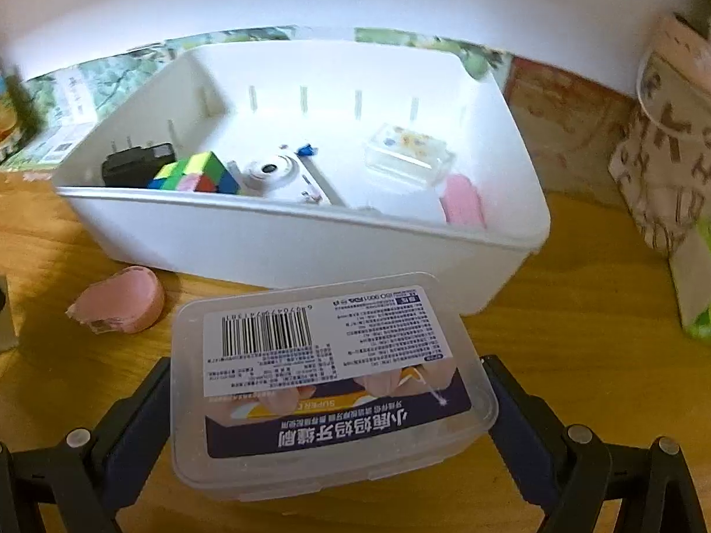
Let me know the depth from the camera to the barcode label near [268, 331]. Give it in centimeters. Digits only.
10.1
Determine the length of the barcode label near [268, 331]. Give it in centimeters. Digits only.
2.6
